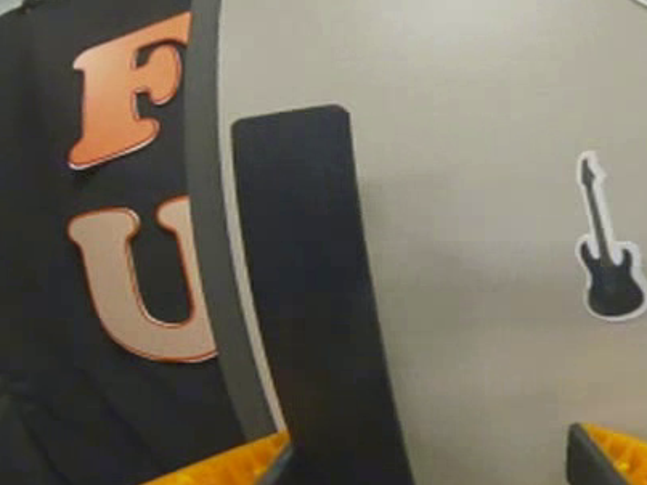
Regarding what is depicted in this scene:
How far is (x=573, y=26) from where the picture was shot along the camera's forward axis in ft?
0.466

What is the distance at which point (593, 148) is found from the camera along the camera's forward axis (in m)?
0.140

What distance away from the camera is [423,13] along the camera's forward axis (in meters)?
0.156

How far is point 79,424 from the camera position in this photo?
2.245 ft

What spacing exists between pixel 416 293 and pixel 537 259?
3.9 centimetres

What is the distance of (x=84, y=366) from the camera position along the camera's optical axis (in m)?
0.688

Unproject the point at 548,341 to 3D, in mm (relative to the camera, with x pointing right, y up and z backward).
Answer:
(68, -35, -144)

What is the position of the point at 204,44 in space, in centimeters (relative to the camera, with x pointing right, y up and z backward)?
(-4.8, 8.2, -17.6)

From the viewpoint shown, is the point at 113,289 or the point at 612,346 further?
the point at 113,289

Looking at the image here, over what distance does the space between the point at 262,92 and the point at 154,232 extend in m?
0.560

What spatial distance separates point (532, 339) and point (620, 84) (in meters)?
0.099

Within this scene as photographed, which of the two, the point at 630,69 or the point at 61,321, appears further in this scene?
the point at 61,321

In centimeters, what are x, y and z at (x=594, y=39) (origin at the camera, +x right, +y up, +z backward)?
(8.6, 7.8, -14.0)

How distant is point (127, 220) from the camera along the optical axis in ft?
2.238

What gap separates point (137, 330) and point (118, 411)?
0.154 metres

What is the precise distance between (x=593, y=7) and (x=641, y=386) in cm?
14.7

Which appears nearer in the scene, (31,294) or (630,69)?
(630,69)

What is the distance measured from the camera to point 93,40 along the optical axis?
69.6 cm

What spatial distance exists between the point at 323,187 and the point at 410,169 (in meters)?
0.043

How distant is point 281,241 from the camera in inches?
4.98

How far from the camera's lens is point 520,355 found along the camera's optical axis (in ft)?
0.480
